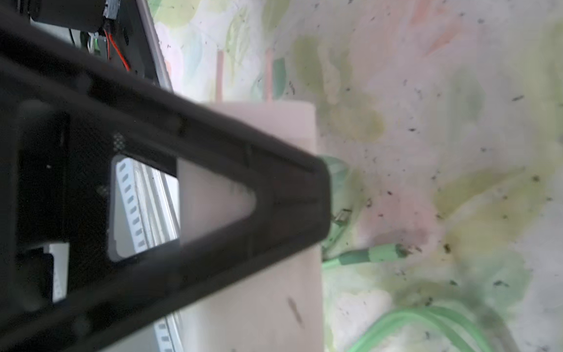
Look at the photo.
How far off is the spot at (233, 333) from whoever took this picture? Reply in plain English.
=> From the lens, the spot at (233, 333) is about 0.073 m away.
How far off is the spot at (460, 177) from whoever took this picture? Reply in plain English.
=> From the lens, the spot at (460, 177) is about 0.135 m away.
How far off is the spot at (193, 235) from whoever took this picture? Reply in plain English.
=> From the lens, the spot at (193, 235) is about 0.070 m away.
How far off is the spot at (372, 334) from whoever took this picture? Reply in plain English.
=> From the lens, the spot at (372, 334) is about 0.164 m away.
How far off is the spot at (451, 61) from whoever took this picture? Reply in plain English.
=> From the lens, the spot at (451, 61) is about 0.134 m away.
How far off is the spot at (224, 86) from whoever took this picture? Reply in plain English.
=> From the lens, the spot at (224, 86) is about 0.217 m away.
